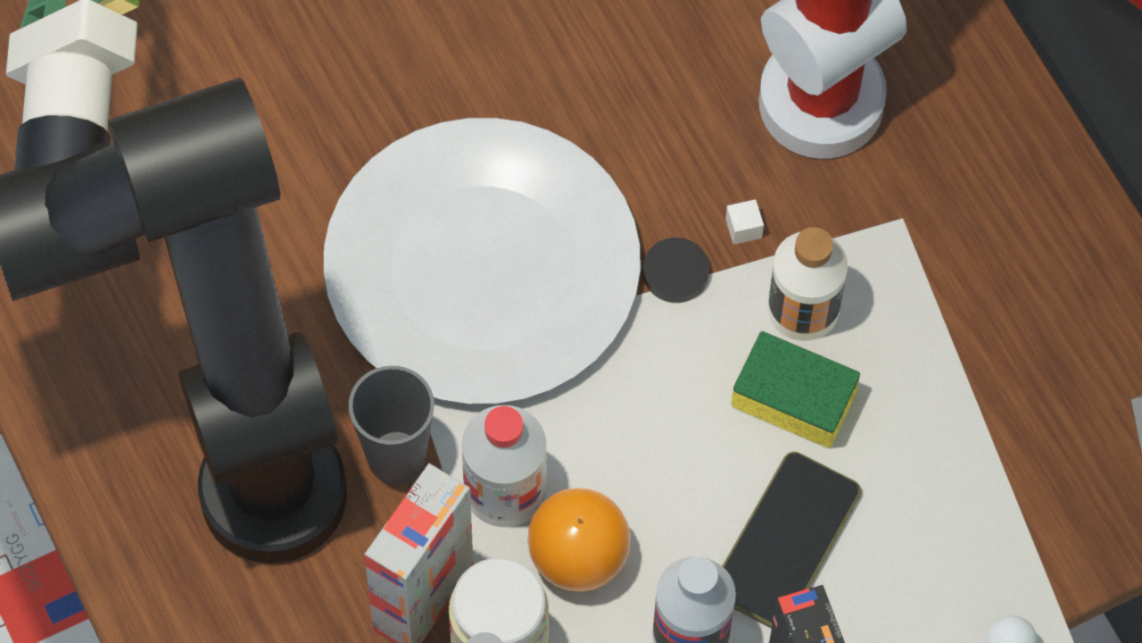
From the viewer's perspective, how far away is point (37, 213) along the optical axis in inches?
99.18

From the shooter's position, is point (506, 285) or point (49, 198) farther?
point (506, 285)

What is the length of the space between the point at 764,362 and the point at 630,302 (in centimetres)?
12.5

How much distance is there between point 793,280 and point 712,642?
1.003 ft

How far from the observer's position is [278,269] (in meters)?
2.924

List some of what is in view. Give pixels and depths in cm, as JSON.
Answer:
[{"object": "bottle", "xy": [693, 603], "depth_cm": 268.1}, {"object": "phone", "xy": [789, 534], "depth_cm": 282.0}]

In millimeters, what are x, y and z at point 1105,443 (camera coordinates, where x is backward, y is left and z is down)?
(-2866, -439, 100)

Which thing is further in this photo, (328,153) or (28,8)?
(328,153)

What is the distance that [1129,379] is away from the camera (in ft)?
9.482

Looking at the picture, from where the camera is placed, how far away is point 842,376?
2.846m

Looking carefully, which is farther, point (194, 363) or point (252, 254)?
point (194, 363)

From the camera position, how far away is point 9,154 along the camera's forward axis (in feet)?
9.732

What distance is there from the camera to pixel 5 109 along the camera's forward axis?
298.4cm

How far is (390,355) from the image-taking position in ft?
9.426

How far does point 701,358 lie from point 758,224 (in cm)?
12.4

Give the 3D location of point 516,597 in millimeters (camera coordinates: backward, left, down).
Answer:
(-2692, 42, 213)

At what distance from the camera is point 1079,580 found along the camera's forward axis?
9.238 feet

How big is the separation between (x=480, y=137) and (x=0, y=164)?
408mm
